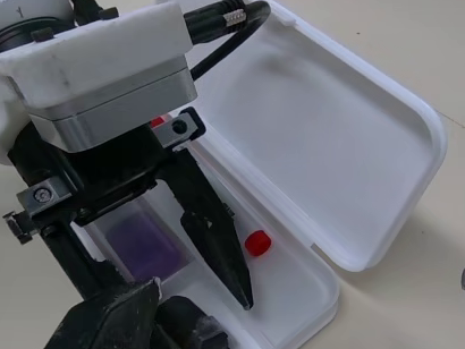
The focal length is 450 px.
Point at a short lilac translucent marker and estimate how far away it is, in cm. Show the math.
Position in the image: (144, 247)
Edges: (123, 264), (167, 233)
Size in the image = √((167 - 123)² + (264 - 233)²) = 54 px
True size ≈ 2.8 cm
Depth = focal length × true size / size in the image = 450 × 2.8 / 54 = 23.3 cm
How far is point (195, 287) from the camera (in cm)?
23.4
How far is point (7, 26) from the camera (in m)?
0.164
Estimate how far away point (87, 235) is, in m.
0.247
